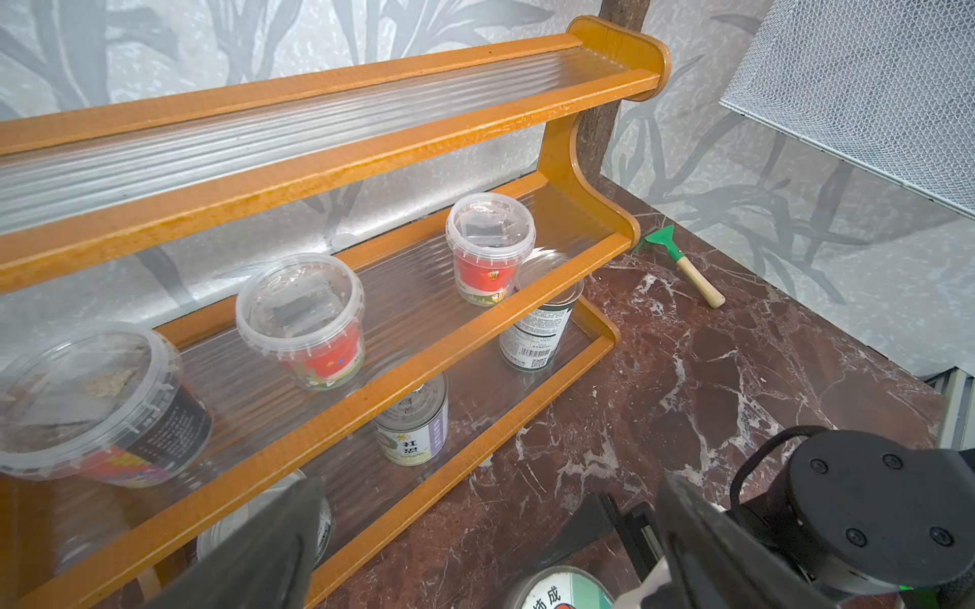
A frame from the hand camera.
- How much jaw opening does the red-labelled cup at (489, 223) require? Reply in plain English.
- My estimate is 0.060 m.
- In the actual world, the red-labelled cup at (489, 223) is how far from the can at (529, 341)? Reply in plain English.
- Straight line: 0.148 m.
